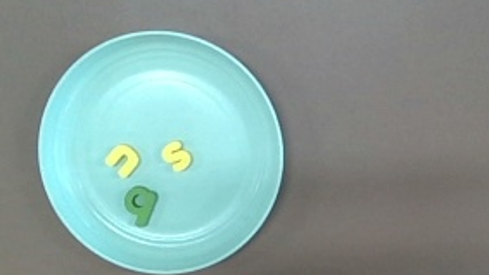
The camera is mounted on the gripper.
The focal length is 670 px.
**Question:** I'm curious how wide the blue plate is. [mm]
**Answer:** 198

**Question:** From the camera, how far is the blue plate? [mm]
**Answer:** 557

